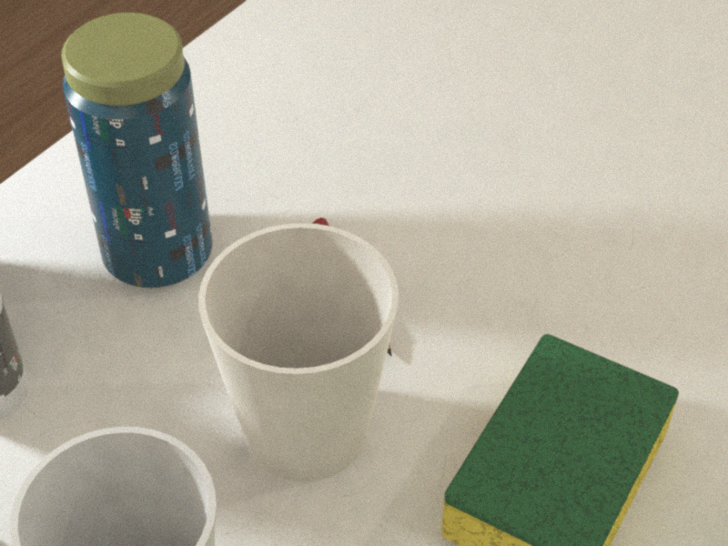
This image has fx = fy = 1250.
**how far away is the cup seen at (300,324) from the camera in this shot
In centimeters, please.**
63.9 centimeters

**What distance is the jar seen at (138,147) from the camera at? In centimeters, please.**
62.9 centimeters

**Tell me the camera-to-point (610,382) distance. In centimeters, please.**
62.3 centimeters

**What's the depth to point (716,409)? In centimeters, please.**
65.8 centimeters

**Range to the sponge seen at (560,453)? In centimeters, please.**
59.4 centimeters

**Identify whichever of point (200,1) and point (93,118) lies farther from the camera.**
point (200,1)

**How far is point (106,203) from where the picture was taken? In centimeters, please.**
66.3 centimeters

